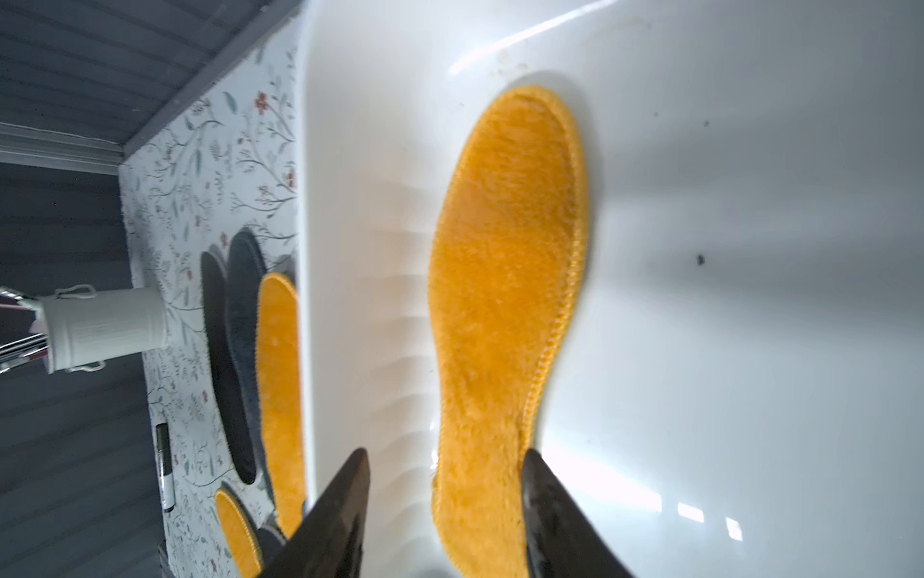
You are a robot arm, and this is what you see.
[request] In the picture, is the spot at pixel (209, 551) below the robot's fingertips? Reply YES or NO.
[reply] YES
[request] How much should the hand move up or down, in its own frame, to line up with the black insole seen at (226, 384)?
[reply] down 0.163 m
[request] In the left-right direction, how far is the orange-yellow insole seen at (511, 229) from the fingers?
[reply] right 0.027 m
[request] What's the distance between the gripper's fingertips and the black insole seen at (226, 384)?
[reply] 0.360 m
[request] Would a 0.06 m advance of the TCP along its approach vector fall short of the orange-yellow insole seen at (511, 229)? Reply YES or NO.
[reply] YES
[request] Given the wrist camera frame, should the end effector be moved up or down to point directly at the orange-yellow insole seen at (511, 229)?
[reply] up
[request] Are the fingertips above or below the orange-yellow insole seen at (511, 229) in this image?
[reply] below
